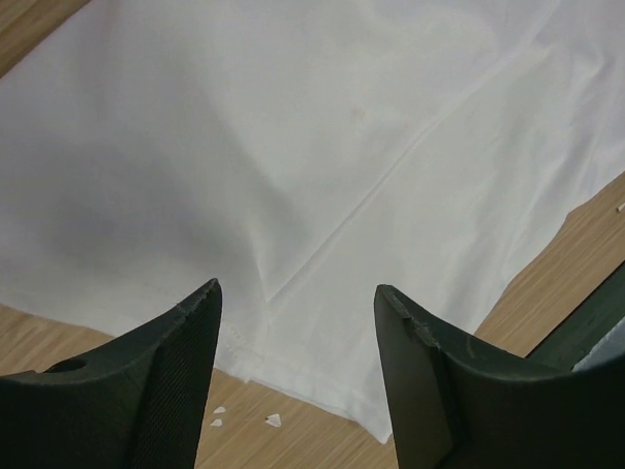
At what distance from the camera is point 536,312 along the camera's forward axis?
0.377 m

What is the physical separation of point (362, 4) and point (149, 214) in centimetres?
11.8

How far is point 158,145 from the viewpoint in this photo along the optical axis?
0.149 meters

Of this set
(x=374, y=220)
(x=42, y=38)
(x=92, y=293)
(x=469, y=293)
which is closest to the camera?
(x=42, y=38)

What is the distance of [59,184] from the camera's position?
0.456 ft

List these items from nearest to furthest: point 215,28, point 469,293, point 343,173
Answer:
point 215,28 → point 343,173 → point 469,293

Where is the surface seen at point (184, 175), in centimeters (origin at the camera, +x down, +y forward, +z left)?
(-2.3, 15.8, 5.0)

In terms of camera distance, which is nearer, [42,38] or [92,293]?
[42,38]

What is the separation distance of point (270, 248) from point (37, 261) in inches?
3.70

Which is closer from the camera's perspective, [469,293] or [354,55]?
[354,55]

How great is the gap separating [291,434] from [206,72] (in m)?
0.236

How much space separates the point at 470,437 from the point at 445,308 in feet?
0.789

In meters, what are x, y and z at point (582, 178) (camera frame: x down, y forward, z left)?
(-0.042, 0.302, -0.202)

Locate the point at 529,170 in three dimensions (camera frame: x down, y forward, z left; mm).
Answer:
(-42, 266, -143)

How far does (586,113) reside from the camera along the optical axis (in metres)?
0.267

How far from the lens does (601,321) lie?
1.511 ft

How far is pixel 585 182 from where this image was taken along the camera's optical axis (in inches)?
12.12

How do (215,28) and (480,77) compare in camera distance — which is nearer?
(215,28)

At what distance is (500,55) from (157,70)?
16.9 cm

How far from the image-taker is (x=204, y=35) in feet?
0.457

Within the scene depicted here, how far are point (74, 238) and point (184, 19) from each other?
8.8cm

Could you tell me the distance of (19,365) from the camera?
16.1 cm

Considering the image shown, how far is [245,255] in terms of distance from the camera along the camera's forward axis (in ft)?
0.624
